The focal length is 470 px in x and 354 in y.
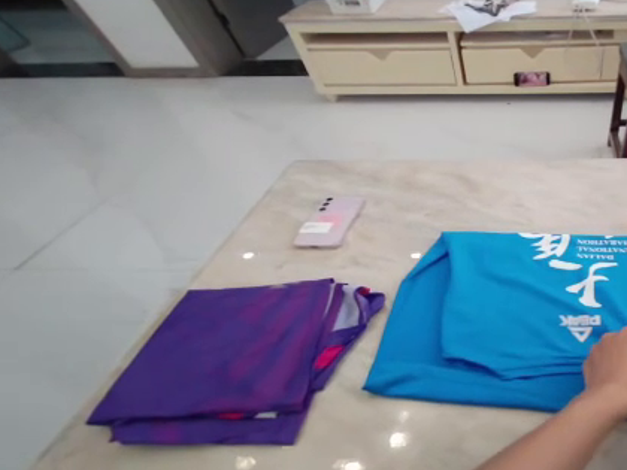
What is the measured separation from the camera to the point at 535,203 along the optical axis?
27.12 inches

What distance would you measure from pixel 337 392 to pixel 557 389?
0.238 m

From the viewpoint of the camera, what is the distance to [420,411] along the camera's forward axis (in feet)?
1.617

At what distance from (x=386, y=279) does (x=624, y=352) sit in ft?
1.170

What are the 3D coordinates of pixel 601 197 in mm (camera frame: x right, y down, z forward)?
(438, -83, 654)

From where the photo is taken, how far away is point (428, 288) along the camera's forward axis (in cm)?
61.3

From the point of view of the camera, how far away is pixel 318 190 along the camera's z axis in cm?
88.9

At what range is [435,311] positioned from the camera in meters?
0.577

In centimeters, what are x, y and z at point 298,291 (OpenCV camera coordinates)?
(-1.5, 9.9, 69.1)

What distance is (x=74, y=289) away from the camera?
173.4 cm

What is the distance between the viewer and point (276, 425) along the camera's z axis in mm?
546

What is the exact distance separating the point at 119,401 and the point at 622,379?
0.518m

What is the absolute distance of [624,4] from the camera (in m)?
1.483

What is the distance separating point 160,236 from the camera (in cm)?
188.3

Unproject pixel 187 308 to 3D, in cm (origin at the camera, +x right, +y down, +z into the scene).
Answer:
(-14.1, 12.4, 72.5)
